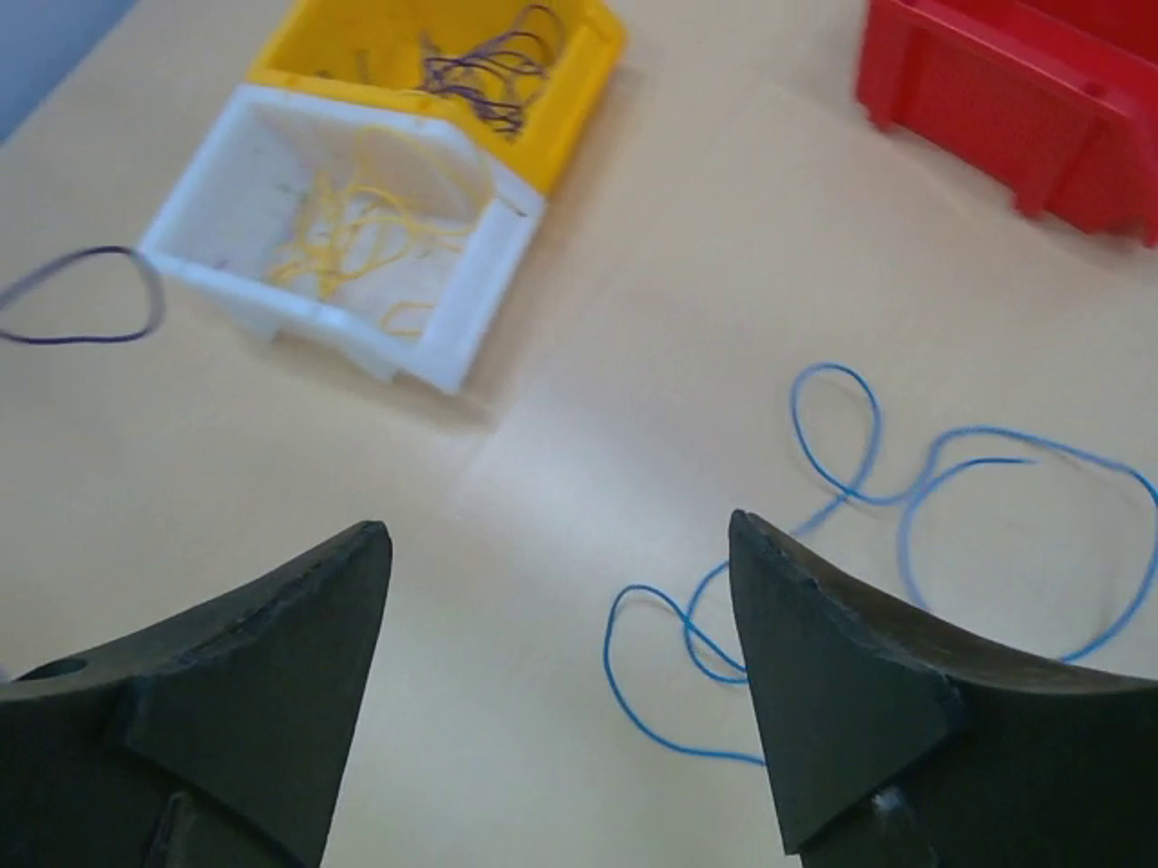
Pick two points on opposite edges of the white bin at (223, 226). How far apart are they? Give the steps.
Real size ≈ 18.7 cm
Edges: (197, 154), (501, 300)
Size in pixels = sqrt((501 - 197)^2 + (300 - 154)^2) = 337 px
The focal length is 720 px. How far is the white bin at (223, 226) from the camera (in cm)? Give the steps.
Depth = focal length * real size / size in pixels = 720 * 18.7 / 337 = 40.0 cm
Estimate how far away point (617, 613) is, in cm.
33.4
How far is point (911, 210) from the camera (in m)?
0.366
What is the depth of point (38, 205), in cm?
52.1
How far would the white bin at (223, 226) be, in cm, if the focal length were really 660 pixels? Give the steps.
Depth = focal length * real size / size in pixels = 660 * 18.7 / 337 = 36.6 cm
